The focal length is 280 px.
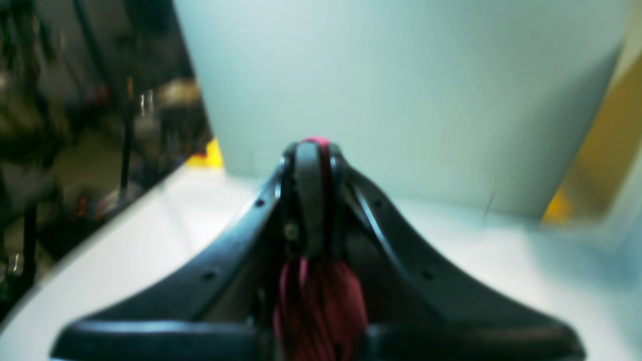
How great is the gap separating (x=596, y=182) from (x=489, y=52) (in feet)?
1.369

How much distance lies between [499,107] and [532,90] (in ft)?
0.160

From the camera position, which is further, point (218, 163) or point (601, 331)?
point (218, 163)

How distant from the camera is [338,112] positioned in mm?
540

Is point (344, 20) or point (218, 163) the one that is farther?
point (218, 163)

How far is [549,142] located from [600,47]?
0.148m

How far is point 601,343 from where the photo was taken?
1.279ft

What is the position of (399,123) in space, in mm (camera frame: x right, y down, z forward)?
(146, -108, 518)

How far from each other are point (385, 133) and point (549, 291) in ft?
1.280

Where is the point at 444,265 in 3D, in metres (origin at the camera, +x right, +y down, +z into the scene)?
(0.027, 0.019, 0.060)

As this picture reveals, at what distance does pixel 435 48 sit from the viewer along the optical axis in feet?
1.412

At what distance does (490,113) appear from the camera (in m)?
0.461

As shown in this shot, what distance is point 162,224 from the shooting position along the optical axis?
2.075 feet

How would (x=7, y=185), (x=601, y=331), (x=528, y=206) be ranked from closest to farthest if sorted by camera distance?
(x=601, y=331), (x=528, y=206), (x=7, y=185)

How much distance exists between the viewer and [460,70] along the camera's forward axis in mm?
438

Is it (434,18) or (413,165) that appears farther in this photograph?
(413,165)

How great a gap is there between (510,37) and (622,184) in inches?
14.90

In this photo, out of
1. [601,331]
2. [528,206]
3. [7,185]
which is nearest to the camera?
[601,331]

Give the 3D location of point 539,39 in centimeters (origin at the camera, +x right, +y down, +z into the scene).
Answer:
(31.2, -20.2, 38.8)

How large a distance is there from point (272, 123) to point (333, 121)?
140 millimetres

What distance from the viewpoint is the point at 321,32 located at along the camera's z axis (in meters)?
0.463

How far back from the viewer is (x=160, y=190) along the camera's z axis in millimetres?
742

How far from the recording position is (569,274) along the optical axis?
48.5 cm
